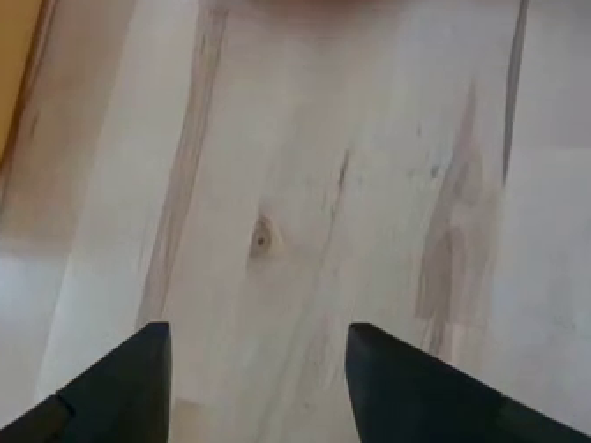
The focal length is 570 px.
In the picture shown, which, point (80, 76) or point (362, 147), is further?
point (80, 76)

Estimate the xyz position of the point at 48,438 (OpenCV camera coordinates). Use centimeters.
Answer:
(-2.7, 2.4, 5.8)

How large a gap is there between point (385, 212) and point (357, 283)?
0.091 ft

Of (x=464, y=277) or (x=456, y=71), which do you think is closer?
(x=464, y=277)

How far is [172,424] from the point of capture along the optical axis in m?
0.21

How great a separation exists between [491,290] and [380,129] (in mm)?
71

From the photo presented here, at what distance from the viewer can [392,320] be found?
20.4 cm

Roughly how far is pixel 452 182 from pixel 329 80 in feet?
0.21

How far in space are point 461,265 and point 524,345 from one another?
0.104ft

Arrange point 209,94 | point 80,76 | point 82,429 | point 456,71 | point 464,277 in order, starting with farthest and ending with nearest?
1. point 80,76
2. point 209,94
3. point 456,71
4. point 464,277
5. point 82,429

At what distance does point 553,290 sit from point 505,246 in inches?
0.78

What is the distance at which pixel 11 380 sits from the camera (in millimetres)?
241

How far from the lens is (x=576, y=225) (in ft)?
0.65

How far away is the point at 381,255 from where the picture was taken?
0.21 m

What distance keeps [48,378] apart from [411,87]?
19.3 cm

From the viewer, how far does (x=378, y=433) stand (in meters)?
0.09

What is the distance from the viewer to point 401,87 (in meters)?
0.23

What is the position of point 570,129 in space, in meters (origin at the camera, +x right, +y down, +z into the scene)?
(0.090, -0.030, 0.207)

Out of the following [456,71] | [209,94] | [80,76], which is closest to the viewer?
[456,71]

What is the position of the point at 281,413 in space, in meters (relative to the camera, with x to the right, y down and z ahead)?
(-0.005, 0.070, 0.205)

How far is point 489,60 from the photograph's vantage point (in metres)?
0.22

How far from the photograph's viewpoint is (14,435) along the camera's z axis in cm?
5.8

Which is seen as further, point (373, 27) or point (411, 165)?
point (373, 27)
